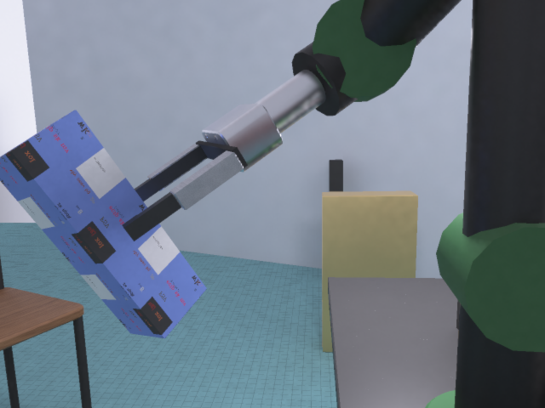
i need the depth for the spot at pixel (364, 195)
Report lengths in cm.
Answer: 196.5
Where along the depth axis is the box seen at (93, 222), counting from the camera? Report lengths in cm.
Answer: 44.4
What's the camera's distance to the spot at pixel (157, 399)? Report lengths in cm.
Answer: 172.5
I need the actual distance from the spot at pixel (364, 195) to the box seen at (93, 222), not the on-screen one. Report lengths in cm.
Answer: 161.3
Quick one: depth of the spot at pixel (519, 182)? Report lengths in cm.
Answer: 40.1
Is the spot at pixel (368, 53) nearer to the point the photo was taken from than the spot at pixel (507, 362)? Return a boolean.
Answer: false
